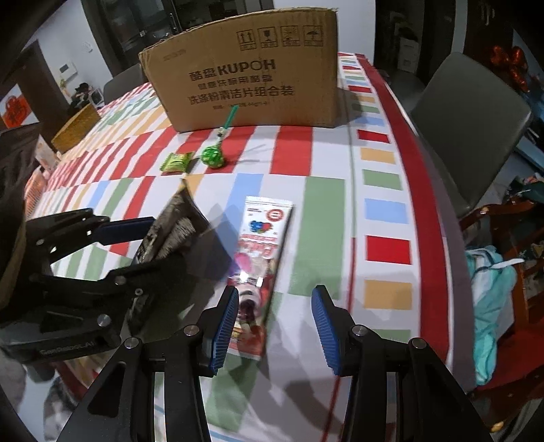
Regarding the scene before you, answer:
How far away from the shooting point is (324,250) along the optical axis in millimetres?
160

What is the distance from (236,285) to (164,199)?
0.141 meters

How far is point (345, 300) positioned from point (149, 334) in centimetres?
16.5

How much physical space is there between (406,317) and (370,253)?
0.195 ft

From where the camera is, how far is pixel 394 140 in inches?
8.24

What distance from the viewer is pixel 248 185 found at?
20.1 cm

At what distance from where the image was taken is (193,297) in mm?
156

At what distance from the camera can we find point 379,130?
0.221 metres

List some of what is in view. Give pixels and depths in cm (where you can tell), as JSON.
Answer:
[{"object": "green lollipop", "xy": [213, 156], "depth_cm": 20.3}, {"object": "open cardboard box", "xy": [252, 81], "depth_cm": 18.6}, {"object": "small green candy", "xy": [177, 162], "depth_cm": 22.0}, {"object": "small woven box", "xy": [77, 127]}]

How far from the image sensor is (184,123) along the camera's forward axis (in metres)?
0.254

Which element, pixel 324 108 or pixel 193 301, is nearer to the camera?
pixel 193 301

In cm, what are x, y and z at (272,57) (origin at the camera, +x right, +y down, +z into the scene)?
(-0.2, -17.6, 15.5)

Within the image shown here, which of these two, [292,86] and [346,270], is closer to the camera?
[346,270]

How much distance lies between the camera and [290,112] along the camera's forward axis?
0.219m

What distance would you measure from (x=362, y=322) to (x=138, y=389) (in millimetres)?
138

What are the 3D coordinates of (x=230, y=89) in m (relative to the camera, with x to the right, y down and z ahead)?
(-0.052, -0.168, 0.198)

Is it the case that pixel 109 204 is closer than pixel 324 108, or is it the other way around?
pixel 324 108

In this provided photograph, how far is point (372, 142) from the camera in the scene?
21.0 centimetres
